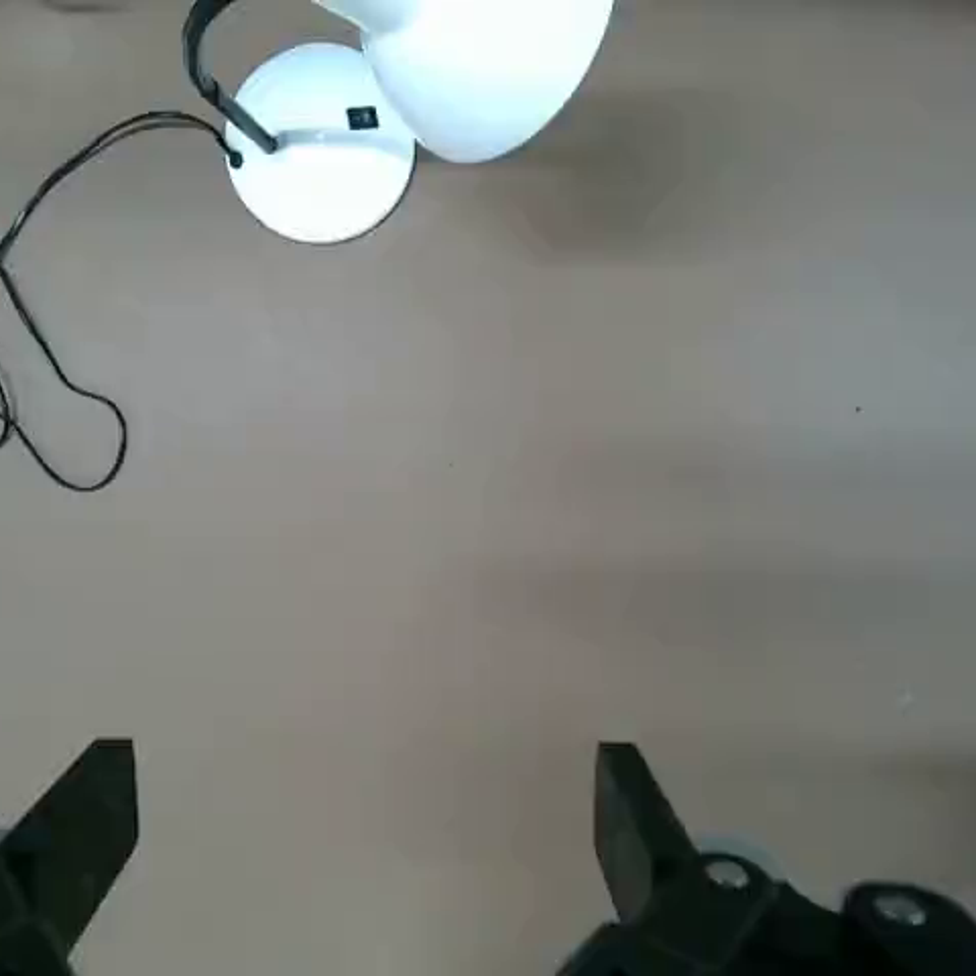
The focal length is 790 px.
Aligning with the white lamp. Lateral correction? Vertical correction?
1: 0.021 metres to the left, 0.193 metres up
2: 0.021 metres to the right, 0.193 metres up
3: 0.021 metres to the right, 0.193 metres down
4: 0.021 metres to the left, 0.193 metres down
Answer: 2
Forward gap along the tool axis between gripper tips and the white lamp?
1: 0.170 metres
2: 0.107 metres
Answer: 1
